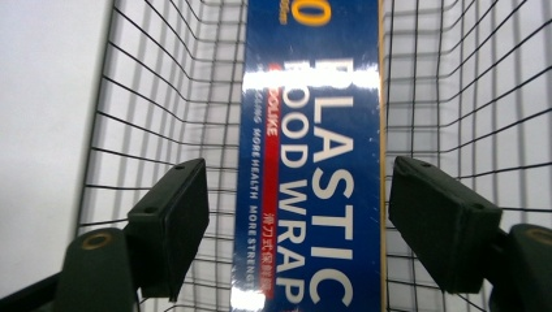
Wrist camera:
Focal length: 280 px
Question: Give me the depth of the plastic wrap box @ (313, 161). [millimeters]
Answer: 99 mm

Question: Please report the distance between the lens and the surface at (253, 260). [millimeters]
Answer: 99 mm

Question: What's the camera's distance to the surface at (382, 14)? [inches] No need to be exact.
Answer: 4 in

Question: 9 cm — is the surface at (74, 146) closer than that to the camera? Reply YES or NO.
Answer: NO

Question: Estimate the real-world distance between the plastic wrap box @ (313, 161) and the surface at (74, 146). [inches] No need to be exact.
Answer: 7 in

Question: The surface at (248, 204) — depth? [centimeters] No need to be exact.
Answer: 10 cm

